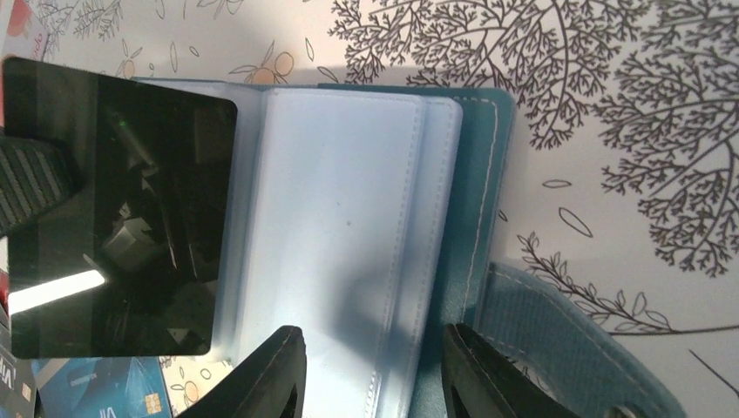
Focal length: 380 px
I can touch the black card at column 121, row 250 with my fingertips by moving 3.0 inches left, 0.6 inches up and 0.8 inches forward.
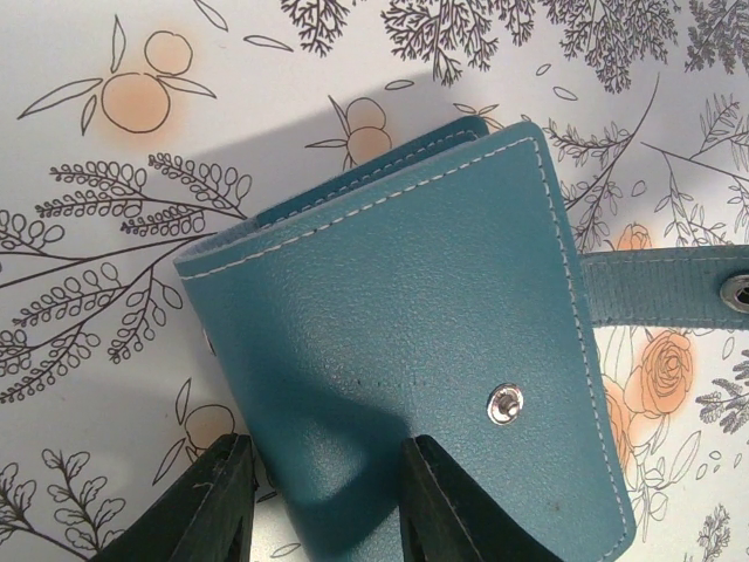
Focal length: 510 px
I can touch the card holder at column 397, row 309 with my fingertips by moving 0.5 inches right, 1.1 inches up and 0.3 inches forward.
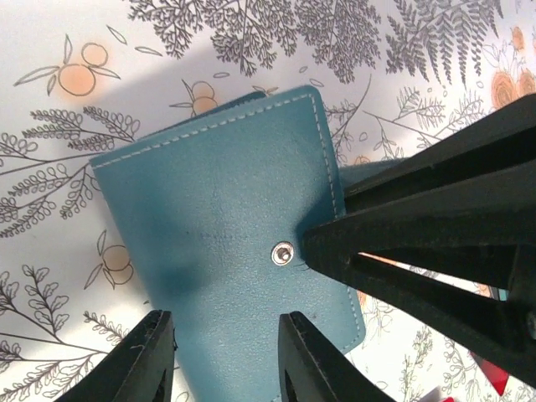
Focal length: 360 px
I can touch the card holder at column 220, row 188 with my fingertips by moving 0.1 inches left, 1.0 inches up and 1.3 inches forward.
